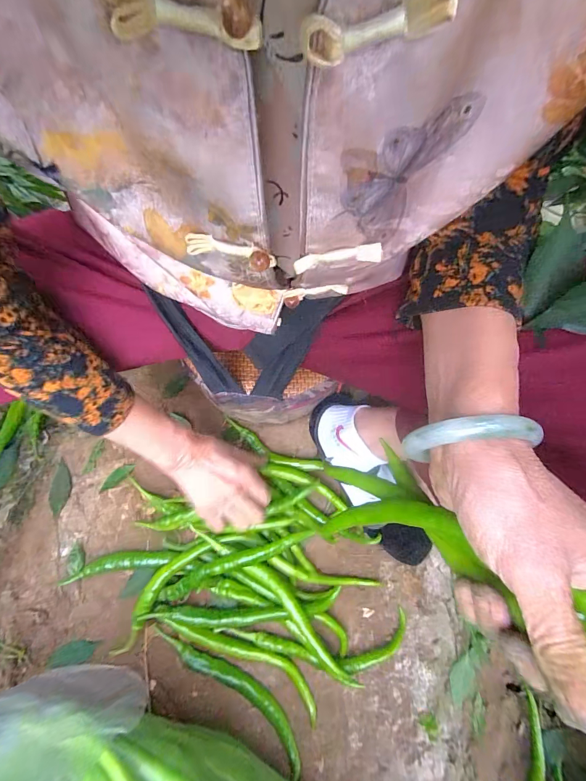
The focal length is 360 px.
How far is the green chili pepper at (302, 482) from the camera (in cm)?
52.1
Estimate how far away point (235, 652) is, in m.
0.461
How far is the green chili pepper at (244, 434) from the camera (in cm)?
55.9
